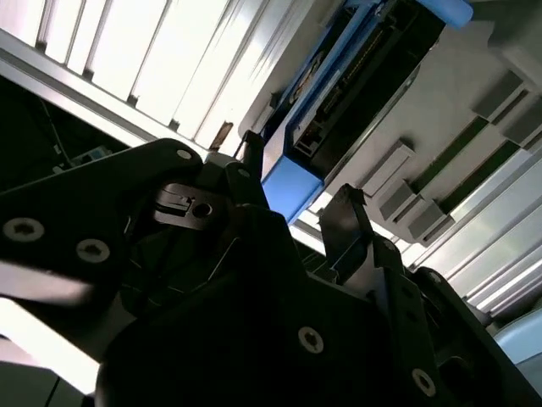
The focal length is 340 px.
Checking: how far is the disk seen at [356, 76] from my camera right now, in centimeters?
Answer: 12.1 centimeters.
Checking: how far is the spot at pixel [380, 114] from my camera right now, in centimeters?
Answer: 12.7 centimeters.
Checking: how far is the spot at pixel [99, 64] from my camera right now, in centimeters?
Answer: 27.1 centimeters.
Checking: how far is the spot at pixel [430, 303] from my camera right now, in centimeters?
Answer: 10.6 centimeters.
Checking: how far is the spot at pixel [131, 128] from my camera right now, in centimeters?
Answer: 29.8 centimeters.
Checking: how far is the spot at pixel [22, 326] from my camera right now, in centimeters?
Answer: 6.1 centimeters.
